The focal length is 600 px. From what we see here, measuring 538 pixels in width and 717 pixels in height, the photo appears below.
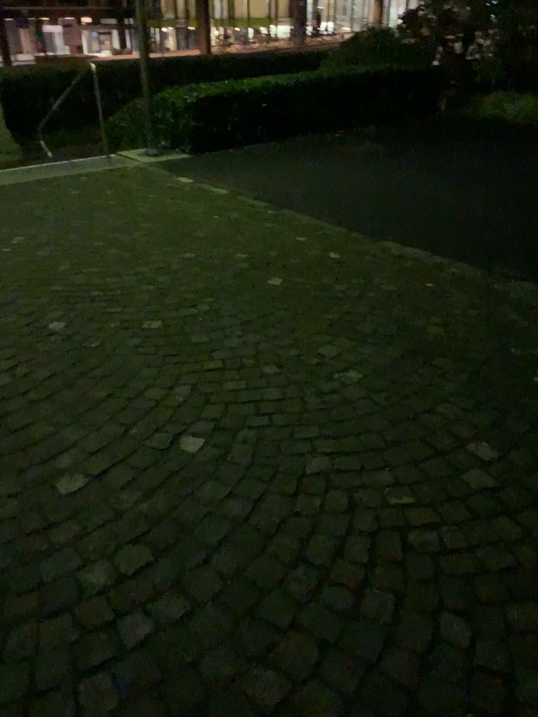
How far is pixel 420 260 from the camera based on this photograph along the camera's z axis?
12.1 ft

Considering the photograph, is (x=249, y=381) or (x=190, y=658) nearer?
(x=190, y=658)

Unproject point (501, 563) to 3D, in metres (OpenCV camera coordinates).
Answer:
(0.63, 0.58, 1.62)

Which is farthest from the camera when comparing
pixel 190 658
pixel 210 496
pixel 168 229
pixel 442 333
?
pixel 168 229

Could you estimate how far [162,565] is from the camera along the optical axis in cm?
164

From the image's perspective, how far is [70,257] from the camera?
12.6 ft

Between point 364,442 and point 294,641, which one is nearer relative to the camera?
point 294,641

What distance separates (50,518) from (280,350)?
4.10 ft

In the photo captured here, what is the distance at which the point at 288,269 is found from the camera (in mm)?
3584

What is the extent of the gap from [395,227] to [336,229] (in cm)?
43

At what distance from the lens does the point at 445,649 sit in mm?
1403

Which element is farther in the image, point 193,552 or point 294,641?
point 193,552

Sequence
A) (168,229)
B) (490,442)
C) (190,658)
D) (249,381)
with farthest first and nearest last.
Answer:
(168,229) > (249,381) > (490,442) > (190,658)

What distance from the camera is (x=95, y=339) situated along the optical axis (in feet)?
9.30

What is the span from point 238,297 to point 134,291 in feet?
1.95

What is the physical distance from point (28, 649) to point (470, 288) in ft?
9.01

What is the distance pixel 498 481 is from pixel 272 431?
77cm

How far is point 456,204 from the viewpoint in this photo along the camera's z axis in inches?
186

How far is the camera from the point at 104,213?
4.80 meters

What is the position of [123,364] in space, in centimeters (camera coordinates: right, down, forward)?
(-63, 6, 262)

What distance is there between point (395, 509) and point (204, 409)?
33.0 inches

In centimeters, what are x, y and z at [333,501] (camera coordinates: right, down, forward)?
(20, 46, 184)

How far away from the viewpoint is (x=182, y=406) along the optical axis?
2322 millimetres
